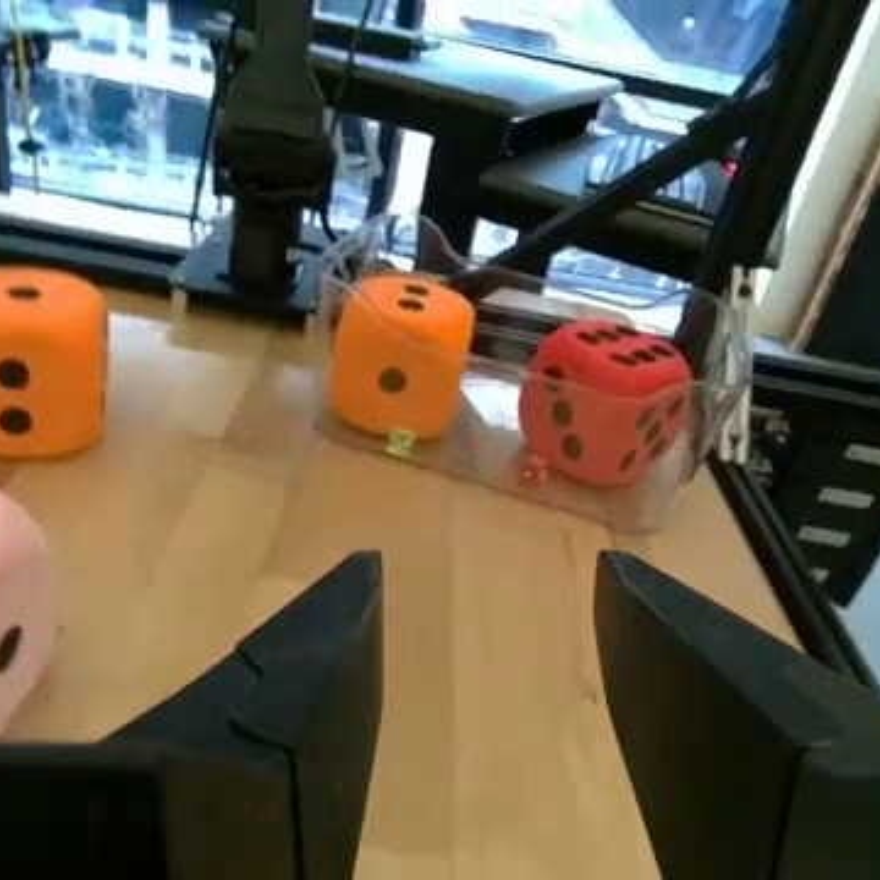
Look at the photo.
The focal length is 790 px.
**Question:** the red die at (605,392), width
Roughly is fine.
**Answer:** 0.10 m

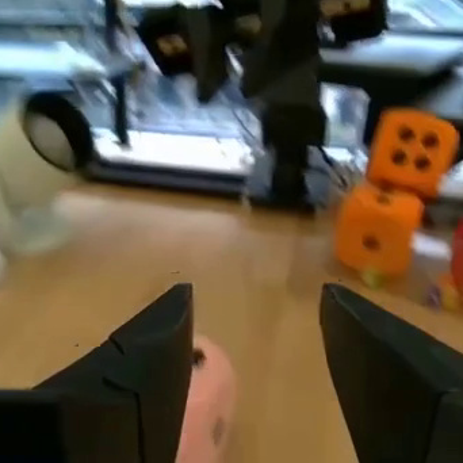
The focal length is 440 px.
**Question:** the orange dice at (414,146), width
Roughly is fine.
**Answer:** 0.09 m

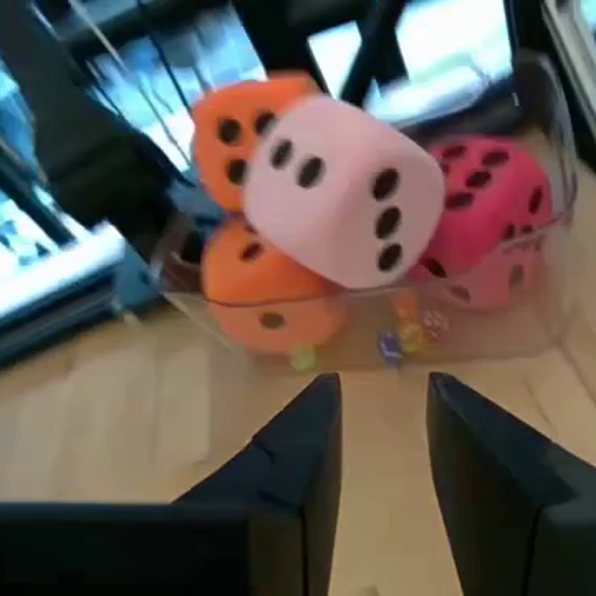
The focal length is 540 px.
**Question:** the pink die at (346,182), width
Roughly is fine.
**Answer:** 0.10 m

